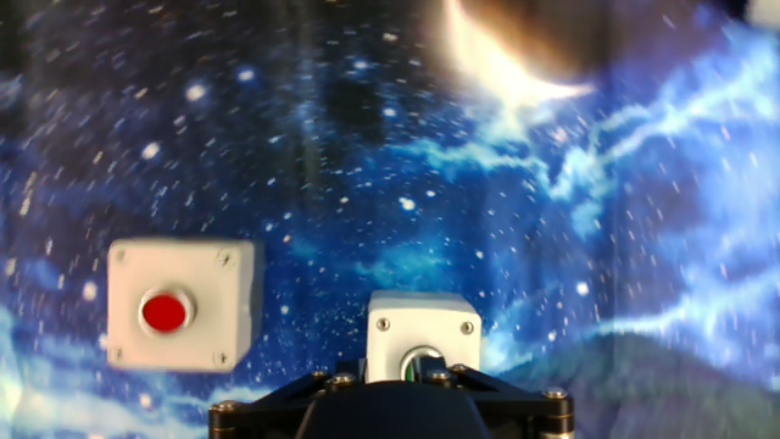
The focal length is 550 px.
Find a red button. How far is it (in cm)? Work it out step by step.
Location: (163, 311)
Opposite edges: (146, 323), (183, 304)
Apparent span = sqrt((183 - 146)**2 + (323 - 304)**2) = 42 px
Physical span ~ 2.3 cm
Distance from the camera = focal length * physical span / apparent span = 550 * 2.3 / 42 = 30.1 cm
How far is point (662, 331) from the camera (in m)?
0.42
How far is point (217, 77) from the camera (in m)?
0.40
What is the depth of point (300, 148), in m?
0.40
